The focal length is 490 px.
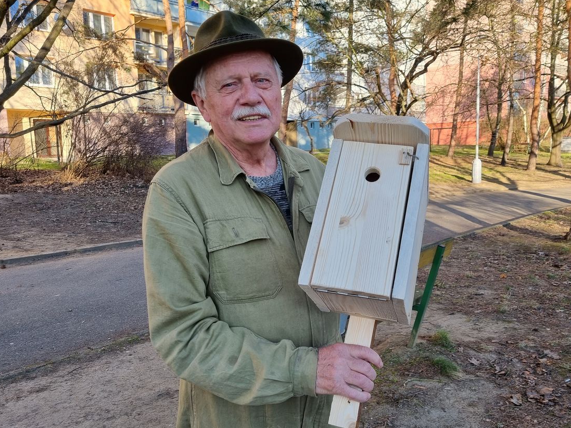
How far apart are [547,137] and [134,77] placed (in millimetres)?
28315

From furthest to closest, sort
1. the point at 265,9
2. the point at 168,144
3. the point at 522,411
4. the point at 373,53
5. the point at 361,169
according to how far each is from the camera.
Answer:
the point at 168,144 > the point at 373,53 > the point at 265,9 > the point at 522,411 > the point at 361,169

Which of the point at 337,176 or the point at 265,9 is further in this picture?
the point at 265,9

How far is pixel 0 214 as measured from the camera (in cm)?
1047

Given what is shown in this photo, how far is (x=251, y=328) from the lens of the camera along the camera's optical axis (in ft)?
4.89

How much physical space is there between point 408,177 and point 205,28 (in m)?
0.83

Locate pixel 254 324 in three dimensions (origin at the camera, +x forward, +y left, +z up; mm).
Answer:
(1495, 91, -331)

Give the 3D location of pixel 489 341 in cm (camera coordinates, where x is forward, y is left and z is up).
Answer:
(437, -182, -114)

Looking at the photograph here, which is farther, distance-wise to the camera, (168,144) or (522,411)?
(168,144)

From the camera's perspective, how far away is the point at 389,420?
10.7 feet

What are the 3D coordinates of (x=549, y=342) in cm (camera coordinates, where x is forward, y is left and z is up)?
(429, -232, -113)

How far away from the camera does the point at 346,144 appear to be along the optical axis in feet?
4.98

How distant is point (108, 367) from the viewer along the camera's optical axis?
14.2 ft

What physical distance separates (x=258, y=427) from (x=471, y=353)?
307cm

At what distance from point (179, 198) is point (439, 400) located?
2.74 metres

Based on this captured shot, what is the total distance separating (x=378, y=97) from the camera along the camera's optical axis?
47.9 feet

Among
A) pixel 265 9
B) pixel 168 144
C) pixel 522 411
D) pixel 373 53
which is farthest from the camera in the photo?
pixel 168 144

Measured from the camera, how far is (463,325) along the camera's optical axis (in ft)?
15.7

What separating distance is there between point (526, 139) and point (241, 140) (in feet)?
117

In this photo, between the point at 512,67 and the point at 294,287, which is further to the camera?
the point at 512,67

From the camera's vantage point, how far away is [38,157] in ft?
53.9

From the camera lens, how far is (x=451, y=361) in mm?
3870

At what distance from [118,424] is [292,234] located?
8.37 ft
